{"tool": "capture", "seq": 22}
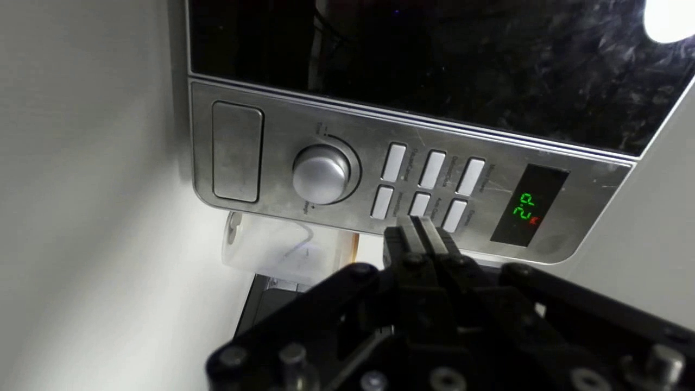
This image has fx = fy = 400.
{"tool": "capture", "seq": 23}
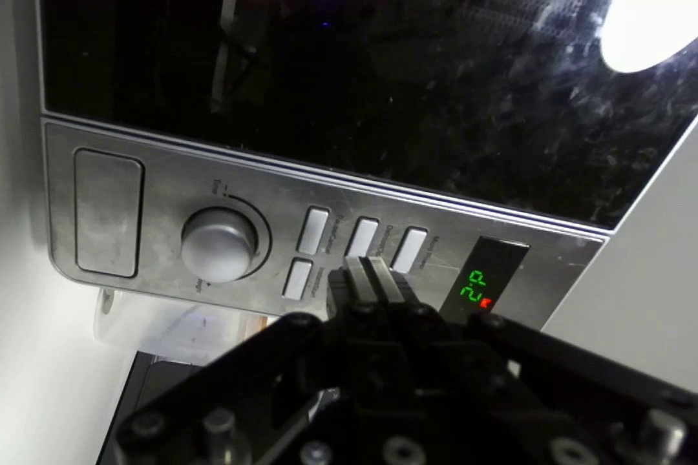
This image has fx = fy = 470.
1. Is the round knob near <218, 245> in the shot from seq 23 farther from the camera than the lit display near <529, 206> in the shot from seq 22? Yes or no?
no
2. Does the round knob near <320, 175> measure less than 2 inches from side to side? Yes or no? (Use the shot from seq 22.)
yes
